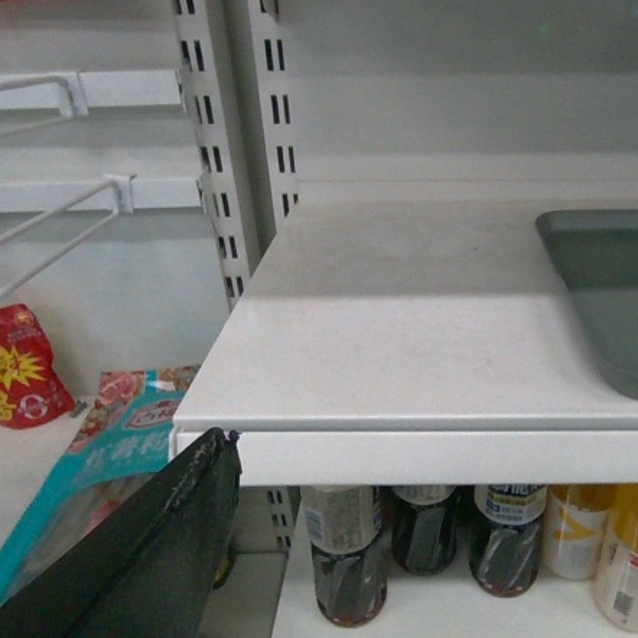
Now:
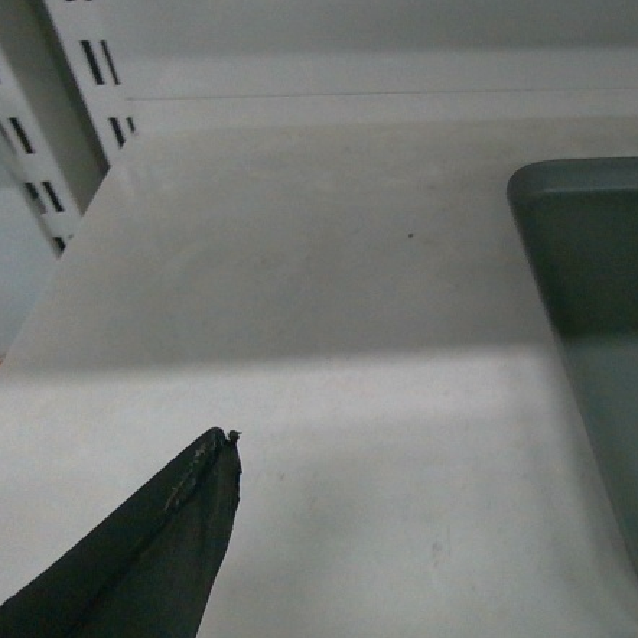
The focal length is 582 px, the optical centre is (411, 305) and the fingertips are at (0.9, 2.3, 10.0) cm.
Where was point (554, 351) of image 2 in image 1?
[562, 294]
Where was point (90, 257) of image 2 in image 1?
[280, 255]
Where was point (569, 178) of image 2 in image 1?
[577, 220]
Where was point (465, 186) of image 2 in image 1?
[509, 229]
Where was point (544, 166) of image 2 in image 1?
[560, 214]
